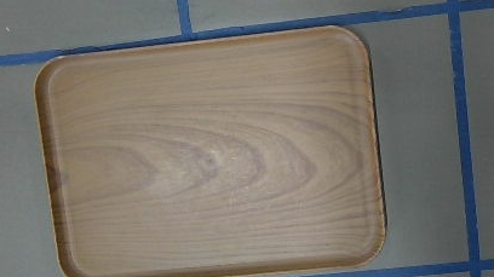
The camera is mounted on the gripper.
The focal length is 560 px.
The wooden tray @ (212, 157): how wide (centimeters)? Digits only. 31.2
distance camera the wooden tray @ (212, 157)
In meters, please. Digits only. 0.526
